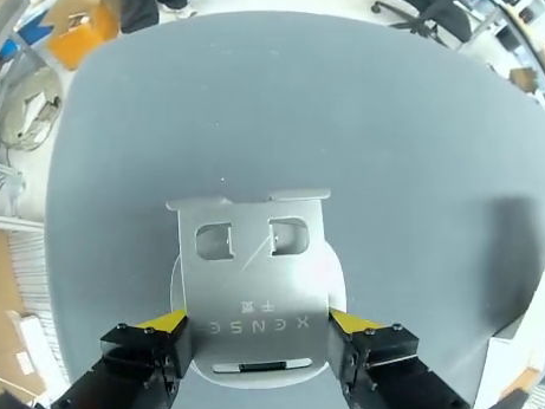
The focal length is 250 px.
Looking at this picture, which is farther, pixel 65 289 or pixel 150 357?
pixel 65 289

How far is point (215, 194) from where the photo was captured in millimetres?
201

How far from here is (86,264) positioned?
0.178m

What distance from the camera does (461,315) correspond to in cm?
20.1

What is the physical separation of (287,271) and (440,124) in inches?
10.61

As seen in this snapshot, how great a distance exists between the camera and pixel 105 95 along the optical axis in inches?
8.24

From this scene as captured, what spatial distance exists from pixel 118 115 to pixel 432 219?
13.09 inches

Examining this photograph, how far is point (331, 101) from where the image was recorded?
227 millimetres

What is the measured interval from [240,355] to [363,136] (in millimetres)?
210

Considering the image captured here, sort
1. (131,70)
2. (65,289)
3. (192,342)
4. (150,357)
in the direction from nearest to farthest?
(150,357) < (192,342) < (65,289) < (131,70)

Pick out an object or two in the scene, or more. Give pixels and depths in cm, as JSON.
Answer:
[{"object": "metal phone stand", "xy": [254, 274], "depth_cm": 10.3}]

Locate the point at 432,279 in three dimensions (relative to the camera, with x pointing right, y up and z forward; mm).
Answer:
(161, -71, 204)

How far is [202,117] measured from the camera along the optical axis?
0.697 ft

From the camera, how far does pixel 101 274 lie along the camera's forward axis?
0.178 metres

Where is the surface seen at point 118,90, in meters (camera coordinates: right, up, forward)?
(-0.163, 0.128, 0.211)

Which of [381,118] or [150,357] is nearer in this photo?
[150,357]

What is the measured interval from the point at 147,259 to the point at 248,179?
10.9 centimetres

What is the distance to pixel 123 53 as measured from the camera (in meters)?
0.222
